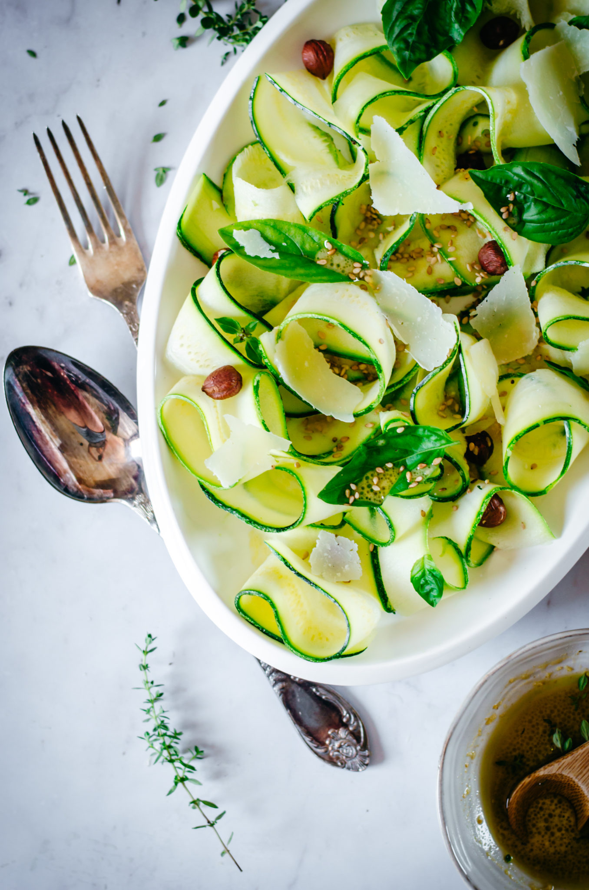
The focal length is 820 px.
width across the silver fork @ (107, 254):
0.026 metres
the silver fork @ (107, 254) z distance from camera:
0.357 metres
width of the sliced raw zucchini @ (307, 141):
0.027 metres
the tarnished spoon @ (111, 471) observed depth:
0.359 metres
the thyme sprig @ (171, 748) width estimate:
0.021 metres
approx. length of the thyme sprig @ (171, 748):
0.113 metres
